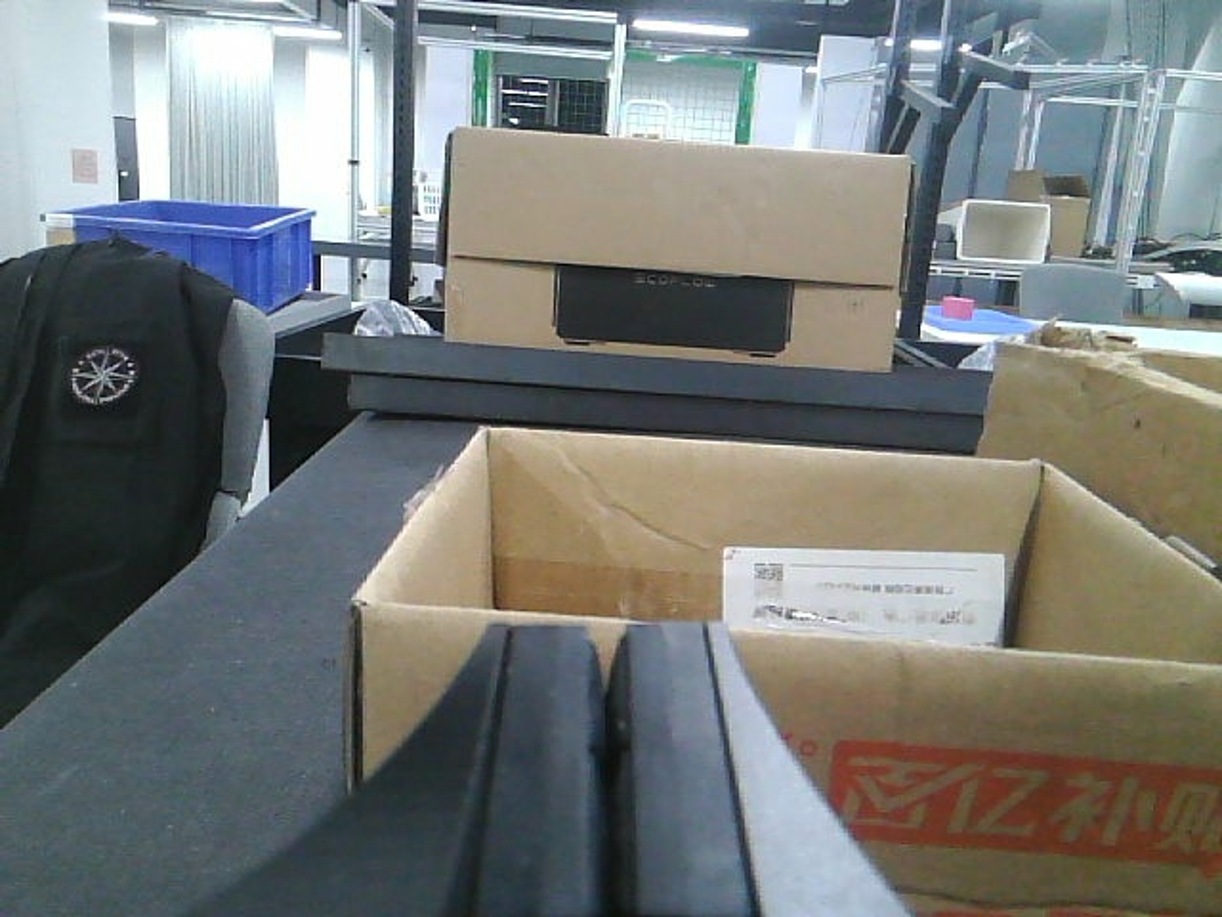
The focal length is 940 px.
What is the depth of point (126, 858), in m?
0.332
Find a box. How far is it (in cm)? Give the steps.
Pixel: (600, 243)
Endpoints: (445, 233), (901, 265)
Apparent size = √((901 - 445)² + (265 - 233)²) = 457 px
Actual size ≈ 46.8 cm
Distance from the camera = focal length · actual size / apparent size = 940 · 46.8 / 457 = 96.3 cm
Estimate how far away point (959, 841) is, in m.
0.258
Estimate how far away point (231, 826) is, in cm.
35.4
